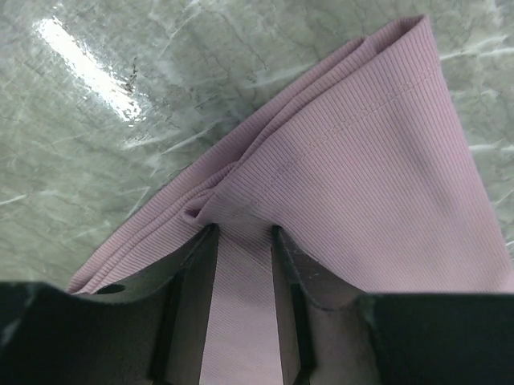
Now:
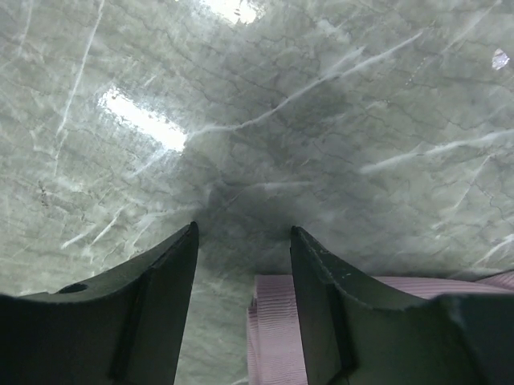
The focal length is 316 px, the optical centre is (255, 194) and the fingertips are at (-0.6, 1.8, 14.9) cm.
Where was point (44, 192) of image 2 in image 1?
[135, 73]
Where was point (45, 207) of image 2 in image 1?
[127, 92]
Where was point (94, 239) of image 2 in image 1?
[169, 148]
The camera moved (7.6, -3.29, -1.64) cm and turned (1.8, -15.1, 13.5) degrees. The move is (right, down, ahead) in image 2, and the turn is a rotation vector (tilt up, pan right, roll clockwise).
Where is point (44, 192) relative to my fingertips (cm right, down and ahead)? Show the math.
Same point in image 1: (135, 73)
Lens distortion: small
Without the rotation = (135, 73) rotated by (-1.8, 15.1, -13.5) degrees = (202, 112)
Shift in x = 202 - 44 = 158 px
Pixels from centre = 202 - 255 = -53 px
Depth = (focal length * move right - pixels from centre * move ahead) / shift = (316 * 7.6 - (-53) * (-1.64)) / 158 = (2401.6 - 86.92) / 158 = 2314.68 / 158 = 14.6 cm
Right of the camera: about -9.9 cm
Down from the camera: about -0.1 cm
Offset = (right, down, depth) - fingertips = (-9.9, -0.1, 14.6) - (-0.6, 1.8, 14.9) = (-9.3, -1.9, -0.3) cm
Would closing now pinch that exact spot? no
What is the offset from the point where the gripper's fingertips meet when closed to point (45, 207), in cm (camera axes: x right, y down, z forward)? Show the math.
Same point in image 1: (127, 92)
Lens distortion: small
Without the rotation = (127, 92) rotated by (-1.8, 15.1, -13.5) degrees = (199, 131)
Shift in x = 199 - 45 = 154 px
Pixels from centre = 199 - 255 = -56 px
Depth = (focal length * move right - pixels from centre * move ahead) / shift = (316 * 7.6 - (-56) * (-1.64)) / 154 = (2401.6 - 91.84) / 154 = 2309.76 / 154 = 15.0 cm
Right of the camera = (x - centre x) * depth / focal length = (45 - 255) * 15.0 / 316 = -10.0 cm
Down from the camera = (y - centre y) * depth / focal length = (207 - 194) * 15.0 / 316 = 0.6 cm
Offset = (right, down, depth) - fingertips = (-10.0, 0.6, 15.0) - (-0.6, 1.8, 14.9) = (-9.4, -1.2, 0.1) cm
Would closing now pinch that exact spot? no
